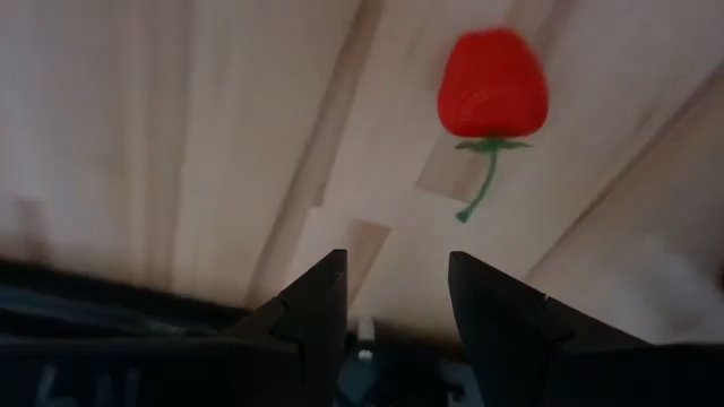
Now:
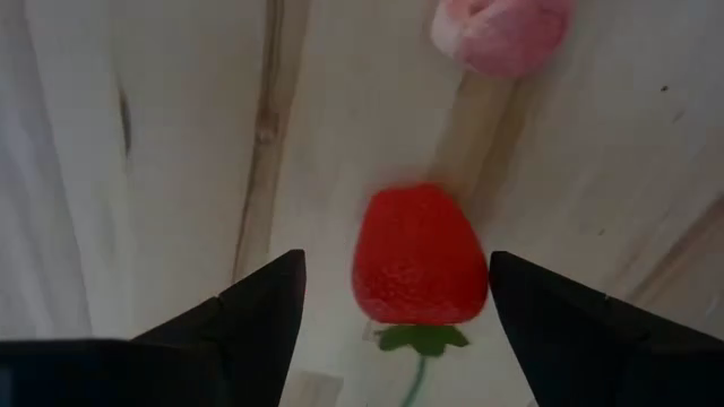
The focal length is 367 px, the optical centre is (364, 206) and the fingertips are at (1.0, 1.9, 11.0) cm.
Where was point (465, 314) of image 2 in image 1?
[531, 126]
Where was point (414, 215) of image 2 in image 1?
[489, 51]
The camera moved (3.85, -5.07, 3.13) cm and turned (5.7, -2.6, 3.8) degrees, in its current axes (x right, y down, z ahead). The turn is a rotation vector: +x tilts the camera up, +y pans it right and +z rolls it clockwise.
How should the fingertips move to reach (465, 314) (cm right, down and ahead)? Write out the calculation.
In image 1: (531, 126)
Lens distortion: small
Without the rotation = (531, 126) rotated by (-5.7, 2.6, -3.8) degrees = (544, 151)
Parallax in y = 151 − 314 = -163 px
Pixels from centre = 151 − 206 = -55 px
Depth = (focal length × move down − pixels from centre × move ahead) ÷ parallax = (367 × (-5.07) − (-55) × 3.13) ÷ (-163) = (-1860.69 − (-172.15)) ÷ (-163) = -1688.54 ÷ (-163) = 10.4 cm
Right of the camera = (x − centre x) × depth ÷ focal length = (465 − 364) × 10.4 ÷ 367 = 2.9 cm
Down from the camera = (y − centre y) × depth ÷ focal length = (314 − 206) × 10.4 ÷ 367 = 3.1 cm
From the fingertips = (right, down, depth) − fingertips = (2.9, 3.1, 10.4) − (1.0, 1.9, 11.0) = (1.9, 1.2, -0.6) cm
Between the fingers? yes
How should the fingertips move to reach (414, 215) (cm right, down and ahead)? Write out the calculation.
In image 1: (489, 51)
Lens distortion: small
Without the rotation = (489, 51) rotated by (-5.7, 2.6, -3.8) degrees = (494, 82)
Parallax in y = 82 − 215 = -133 px
Pixels from centre = 82 − 206 = -124 px
Depth = (focal length × move down − pixels from centre × move ahead) ÷ parallax = (367 × (-5.07) − (-124) × 3.13) ÷ (-133) = (-1860.69 − (-388.12)) ÷ (-133) = -1472.57 ÷ (-133) = 11.1 cm
Right of the camera = (x − centre x) × depth ÷ focal length = (414 − 364) × 11.1 ÷ 367 = 1.5 cm
Down from the camera = (y − centre y) × depth ÷ focal length = (215 − 206) × 11.1 ÷ 367 = 0.3 cm
From the fingertips = (right, down, depth) − fingertips = (1.5, 0.3, 11.1) − (1.0, 1.9, 11.0) = (0.5, -1.6, 0.1) cm
Between the fingers? maybe
